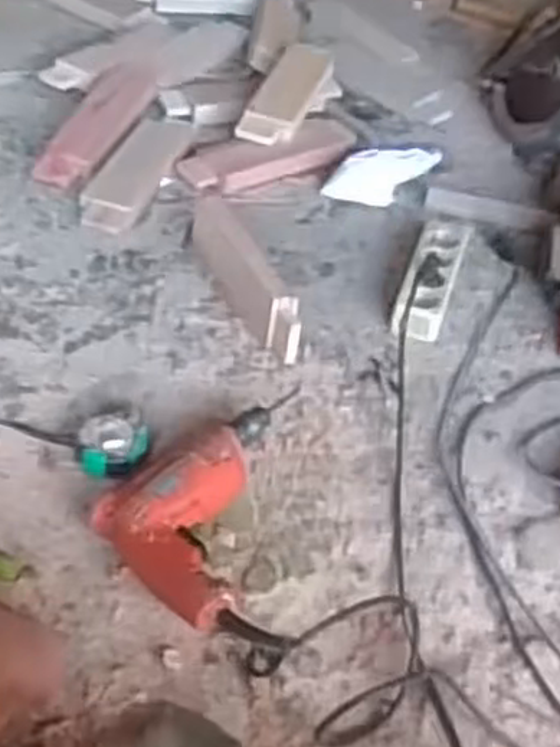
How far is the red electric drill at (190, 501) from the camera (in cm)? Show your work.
Opposite edges: (259, 406), (260, 650)
True span ≈ 22.6 cm
Apparent span = √((260 − 259)² + (650 − 406)²) = 244 px
Focal length ≈ 980 px
Depth = focal length × true span ÷ apparent span = 980 × 22.6 ÷ 244 = 90.8 cm
